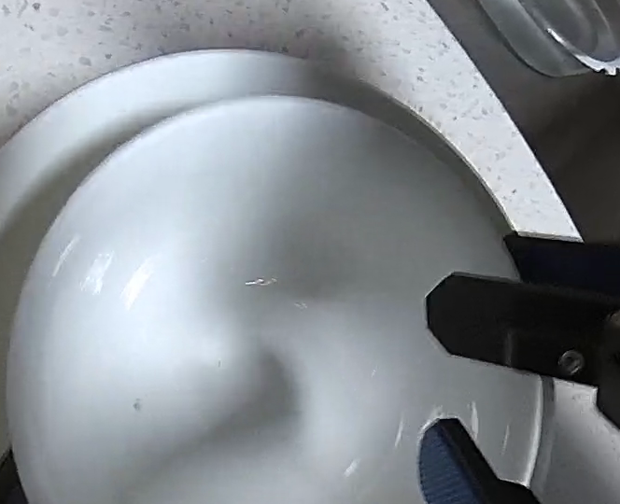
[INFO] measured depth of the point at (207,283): 12cm.
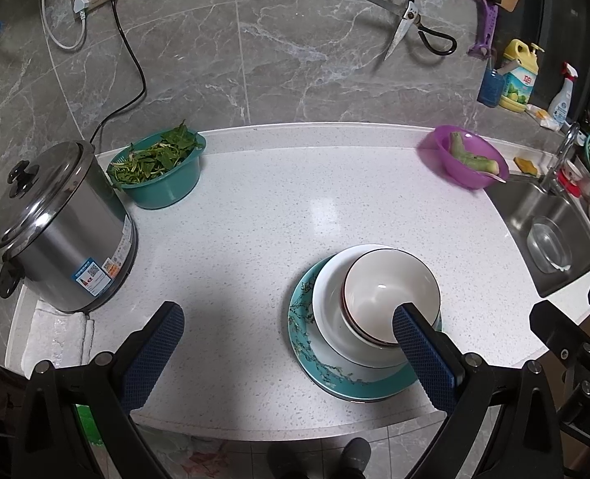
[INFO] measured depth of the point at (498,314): 33cm.
